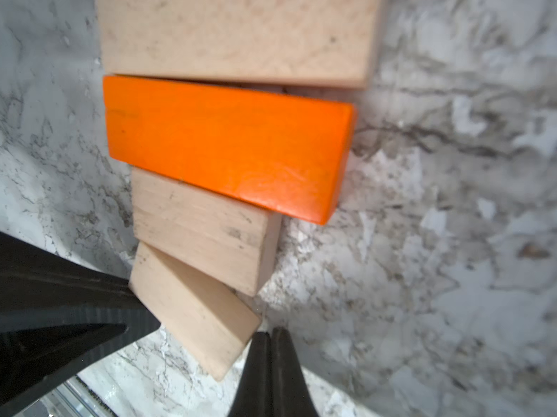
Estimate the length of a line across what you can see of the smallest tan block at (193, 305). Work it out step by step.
Real size ~ 5.8 cm
Endpoints: (137, 250), (241, 352)
Size in the image = sqrt((241 - 137)**2 + (352 - 250)**2) = 146 px
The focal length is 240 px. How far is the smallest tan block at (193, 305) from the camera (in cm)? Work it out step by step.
Depth = focal length * real size / size in the image = 240 * 5.8 / 146 = 9.5 cm
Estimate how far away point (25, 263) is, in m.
0.09
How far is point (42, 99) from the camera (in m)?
0.13
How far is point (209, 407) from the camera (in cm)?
13.3
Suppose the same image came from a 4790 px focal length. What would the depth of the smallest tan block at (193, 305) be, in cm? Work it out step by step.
Depth = focal length * real size / size in the image = 4790 * 5.8 / 146 = 190.3 cm
